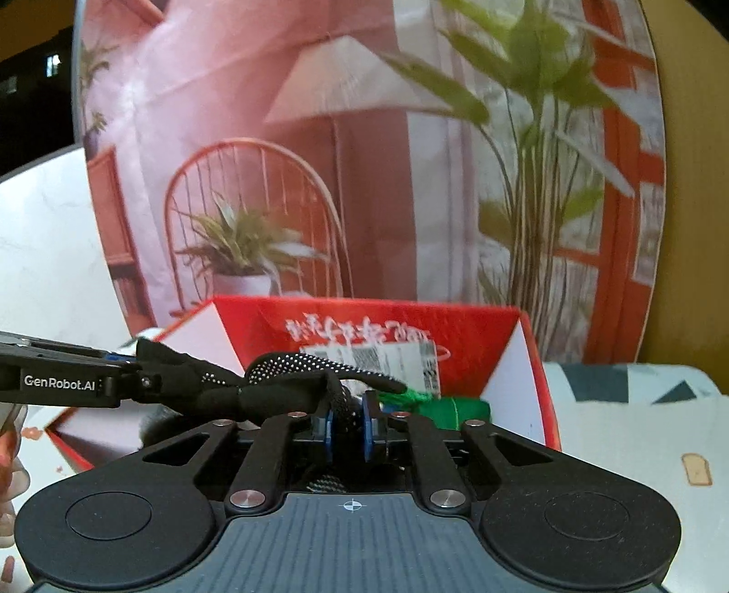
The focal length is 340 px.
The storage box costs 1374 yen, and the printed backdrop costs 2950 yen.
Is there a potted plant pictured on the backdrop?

Yes, the backdrop shows a potted plant.

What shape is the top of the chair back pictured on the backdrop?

A rounded arch

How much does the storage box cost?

1374 yen

Which is the more distant of the box located at (x=365, y=306) and the spot at (x=349, y=216)?

the spot at (x=349, y=216)

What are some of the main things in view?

An open box, black grippers, dark fabric, a printed backdrop

